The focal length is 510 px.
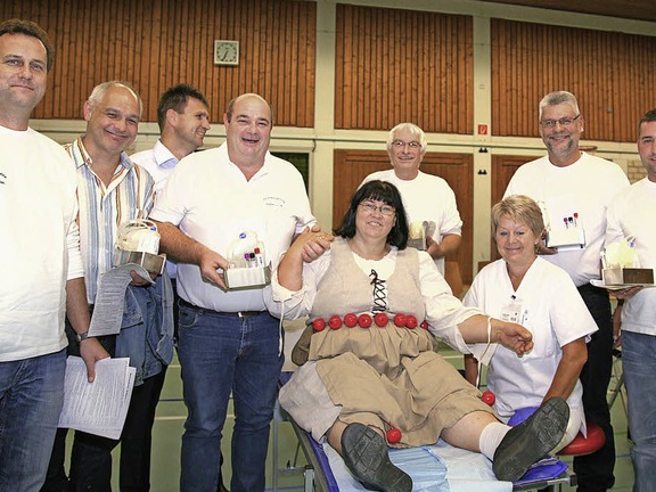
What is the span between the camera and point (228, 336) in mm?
2484

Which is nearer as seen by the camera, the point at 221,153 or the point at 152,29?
the point at 221,153

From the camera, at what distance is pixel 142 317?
2.36 m

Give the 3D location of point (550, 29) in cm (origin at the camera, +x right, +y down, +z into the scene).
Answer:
(416, -405, 949)

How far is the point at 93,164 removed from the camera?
2396 millimetres

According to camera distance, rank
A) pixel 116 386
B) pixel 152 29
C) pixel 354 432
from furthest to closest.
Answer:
1. pixel 152 29
2. pixel 116 386
3. pixel 354 432

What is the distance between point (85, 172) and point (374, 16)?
25.9 ft

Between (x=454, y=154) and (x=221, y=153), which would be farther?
(x=454, y=154)

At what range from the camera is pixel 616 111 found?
973cm

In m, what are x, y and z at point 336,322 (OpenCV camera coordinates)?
(0.04, 0.36, 2.40)

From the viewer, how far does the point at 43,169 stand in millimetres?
1894

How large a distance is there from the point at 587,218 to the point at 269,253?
6.14ft

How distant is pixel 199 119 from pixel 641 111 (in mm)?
9554

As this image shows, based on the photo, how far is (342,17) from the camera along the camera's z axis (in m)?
8.96

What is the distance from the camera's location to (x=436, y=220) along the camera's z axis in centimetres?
381

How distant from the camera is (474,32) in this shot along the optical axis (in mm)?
9255

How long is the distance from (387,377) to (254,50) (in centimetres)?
772

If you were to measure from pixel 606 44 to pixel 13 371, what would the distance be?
10969 mm

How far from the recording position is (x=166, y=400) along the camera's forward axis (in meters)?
4.77

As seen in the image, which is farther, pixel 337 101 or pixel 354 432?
pixel 337 101

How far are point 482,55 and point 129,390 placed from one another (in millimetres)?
8991

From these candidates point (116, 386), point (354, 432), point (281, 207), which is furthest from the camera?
point (281, 207)

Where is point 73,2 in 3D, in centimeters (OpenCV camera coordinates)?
(-409, -391, 840)
